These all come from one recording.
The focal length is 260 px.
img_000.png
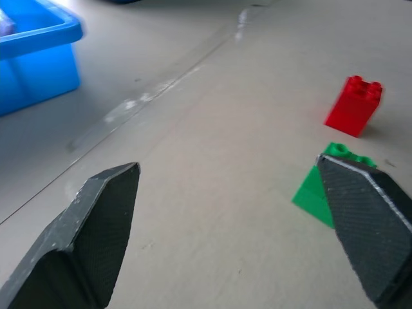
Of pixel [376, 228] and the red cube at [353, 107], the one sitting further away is the red cube at [353, 107].
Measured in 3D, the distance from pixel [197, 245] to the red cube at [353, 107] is 17 cm.
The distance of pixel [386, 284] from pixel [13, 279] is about 9 cm.
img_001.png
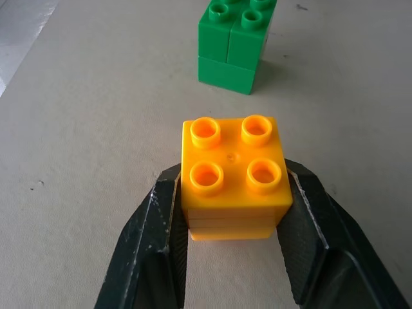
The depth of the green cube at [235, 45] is 12 cm.
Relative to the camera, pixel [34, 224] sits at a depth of 10 cm.
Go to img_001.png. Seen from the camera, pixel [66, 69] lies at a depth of 15 cm.
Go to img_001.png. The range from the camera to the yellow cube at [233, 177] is 8 cm.
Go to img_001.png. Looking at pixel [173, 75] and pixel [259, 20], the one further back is pixel [173, 75].
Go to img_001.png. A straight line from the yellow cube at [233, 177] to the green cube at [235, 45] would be 7 cm long.
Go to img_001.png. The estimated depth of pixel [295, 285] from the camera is 8 cm.
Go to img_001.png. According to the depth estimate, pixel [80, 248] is 10 cm from the camera.
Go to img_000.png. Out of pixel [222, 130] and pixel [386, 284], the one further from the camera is pixel [222, 130].
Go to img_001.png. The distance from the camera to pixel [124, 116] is 13 cm.
